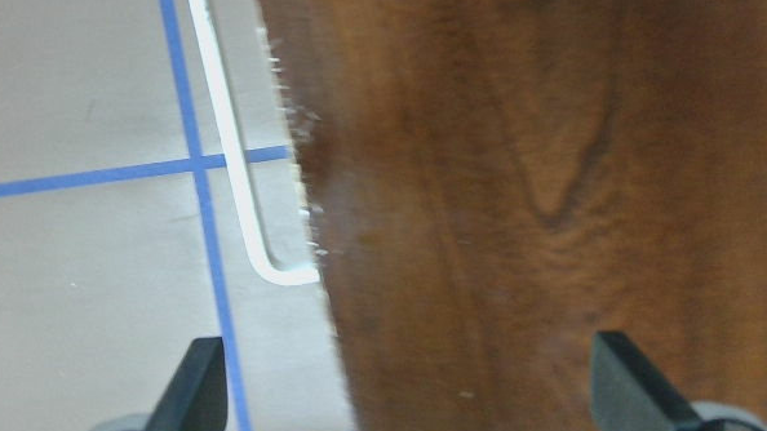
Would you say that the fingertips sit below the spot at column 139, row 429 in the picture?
No.

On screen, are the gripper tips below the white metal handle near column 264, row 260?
Yes.

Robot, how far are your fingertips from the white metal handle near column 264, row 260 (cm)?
31.4 centimeters from the fingertips.

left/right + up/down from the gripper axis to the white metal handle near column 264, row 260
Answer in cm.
Move the gripper 8.6 centimeters left and 7.4 centimeters down.

